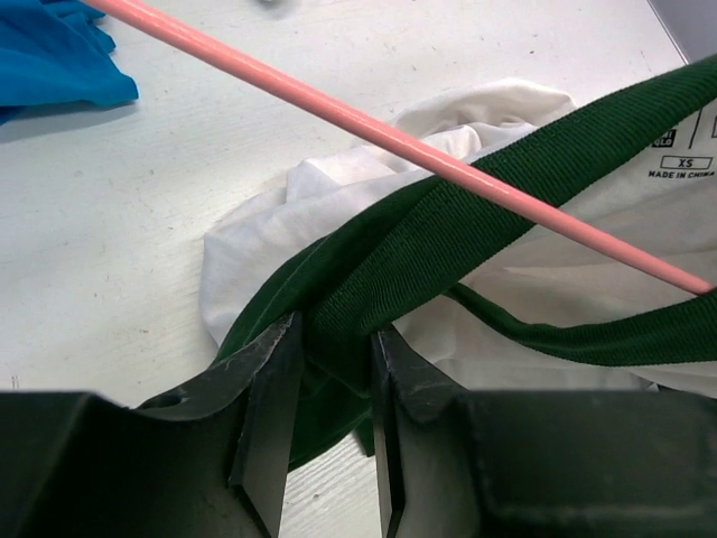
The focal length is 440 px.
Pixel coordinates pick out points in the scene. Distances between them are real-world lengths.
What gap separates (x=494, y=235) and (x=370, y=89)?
26.5 cm

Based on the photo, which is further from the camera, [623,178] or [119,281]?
[119,281]

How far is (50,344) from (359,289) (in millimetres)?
203

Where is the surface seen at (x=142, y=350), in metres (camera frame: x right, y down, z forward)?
(-0.119, 0.044, 0.252)

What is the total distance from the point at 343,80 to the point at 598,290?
0.258 m

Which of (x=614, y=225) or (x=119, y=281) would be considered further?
(x=119, y=281)

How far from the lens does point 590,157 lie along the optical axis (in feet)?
0.339

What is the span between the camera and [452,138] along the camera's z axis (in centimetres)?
27.3

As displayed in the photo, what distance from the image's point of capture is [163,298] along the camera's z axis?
0.857 feet

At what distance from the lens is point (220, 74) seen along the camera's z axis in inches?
12.01

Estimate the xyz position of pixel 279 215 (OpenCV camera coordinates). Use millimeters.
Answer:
(-34, -27, 210)

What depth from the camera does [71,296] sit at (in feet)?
0.811

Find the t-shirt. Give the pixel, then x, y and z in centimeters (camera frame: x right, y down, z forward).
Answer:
[539,269], at (6.6, -0.1, 15.2)

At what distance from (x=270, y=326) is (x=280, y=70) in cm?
25.5

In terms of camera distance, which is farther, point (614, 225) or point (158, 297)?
point (158, 297)

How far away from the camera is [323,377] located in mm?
152

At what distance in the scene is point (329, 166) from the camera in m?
0.258

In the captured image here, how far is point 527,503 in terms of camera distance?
1.18 inches
